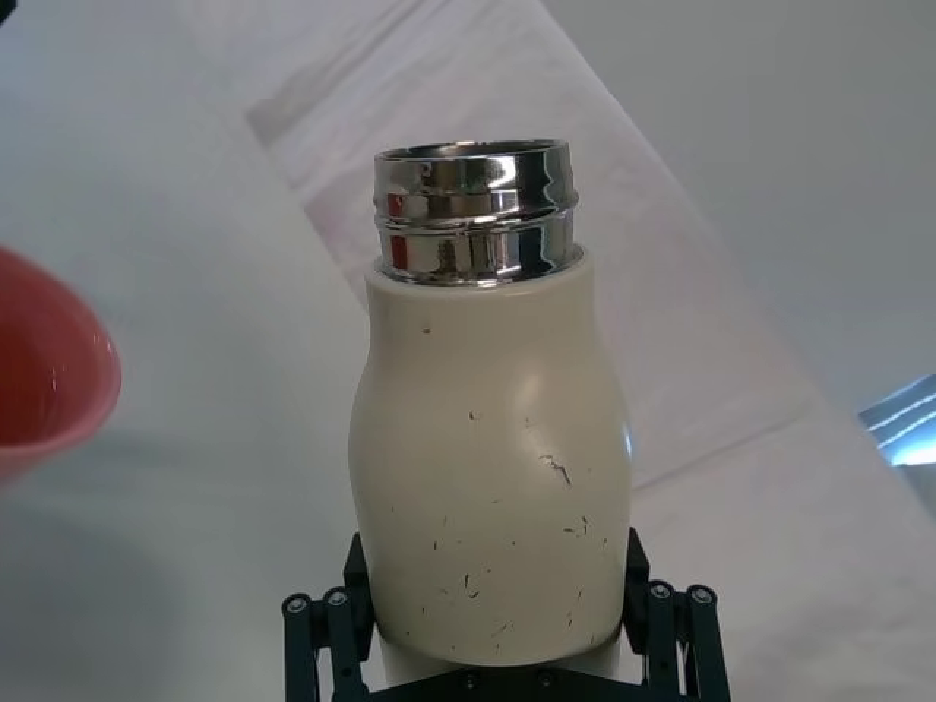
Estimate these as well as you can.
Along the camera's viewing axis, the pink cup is 0.17 m out.
